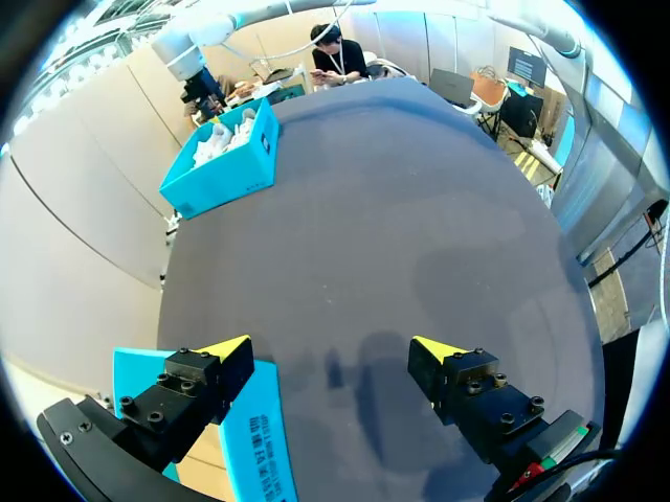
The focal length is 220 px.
Distance from the spot at pixel 397,72 to the counter at 398,209 (inches)?
54.9 inches
What is the distance between the camera and the counter at 398,209 (inches)?
15.9 inches
Looking at this photo, would you say the spot at pixel 248,100 is nearer to the camera than the spot at pixel 266,284? Return a boolean.
false
Compute the depth of the spot at pixel 477,250 in camera coordinates. I need it in inches.
13.0 inches
Guess how far the spot at pixel 262,416 is from the lens. I need it in inches.
8.8 inches
